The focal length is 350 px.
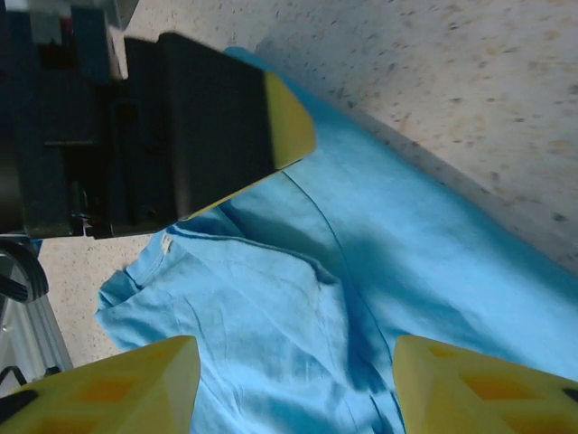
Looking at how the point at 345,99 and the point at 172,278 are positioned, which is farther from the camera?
the point at 172,278

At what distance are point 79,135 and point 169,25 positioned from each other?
246 millimetres

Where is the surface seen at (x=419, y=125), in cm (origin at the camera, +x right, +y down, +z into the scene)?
(5.7, -4.2, 15.6)

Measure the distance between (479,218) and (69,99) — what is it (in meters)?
0.142

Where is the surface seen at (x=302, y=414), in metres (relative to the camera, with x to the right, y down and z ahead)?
(0.007, 0.103, 0.186)

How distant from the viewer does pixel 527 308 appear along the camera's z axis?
12.8cm

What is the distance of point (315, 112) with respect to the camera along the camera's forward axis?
0.179 m

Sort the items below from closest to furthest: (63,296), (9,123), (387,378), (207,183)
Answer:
(9,123)
(207,183)
(387,378)
(63,296)

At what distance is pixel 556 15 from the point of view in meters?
0.126

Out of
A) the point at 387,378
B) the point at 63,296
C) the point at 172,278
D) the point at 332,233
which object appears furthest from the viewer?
the point at 63,296

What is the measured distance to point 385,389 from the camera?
0.510 feet

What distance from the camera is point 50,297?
0.441 metres

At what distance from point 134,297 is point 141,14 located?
0.822ft

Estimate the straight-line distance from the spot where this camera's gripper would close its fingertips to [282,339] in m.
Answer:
0.108

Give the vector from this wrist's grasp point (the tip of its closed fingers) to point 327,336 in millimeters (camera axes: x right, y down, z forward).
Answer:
(14, 15, 57)

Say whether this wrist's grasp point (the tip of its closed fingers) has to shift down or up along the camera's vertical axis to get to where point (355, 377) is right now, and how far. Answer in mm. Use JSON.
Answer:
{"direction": "down", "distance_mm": 32}

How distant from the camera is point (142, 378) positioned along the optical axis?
0.068 meters

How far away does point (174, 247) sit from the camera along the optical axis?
0.863ft

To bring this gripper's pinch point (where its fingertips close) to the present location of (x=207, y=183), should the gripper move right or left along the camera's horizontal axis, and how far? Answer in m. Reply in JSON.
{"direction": "left", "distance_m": 0.028}

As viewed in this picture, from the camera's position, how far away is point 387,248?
161 mm

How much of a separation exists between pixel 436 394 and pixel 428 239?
93 millimetres

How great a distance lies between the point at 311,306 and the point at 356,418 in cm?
6.2

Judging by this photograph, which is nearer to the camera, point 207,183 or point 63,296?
point 207,183

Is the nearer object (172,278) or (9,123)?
(9,123)

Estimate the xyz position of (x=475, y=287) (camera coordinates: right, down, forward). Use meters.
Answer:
(0.073, 0.027, 0.139)

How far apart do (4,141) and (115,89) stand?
0.033 meters

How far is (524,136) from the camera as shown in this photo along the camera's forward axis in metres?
0.131
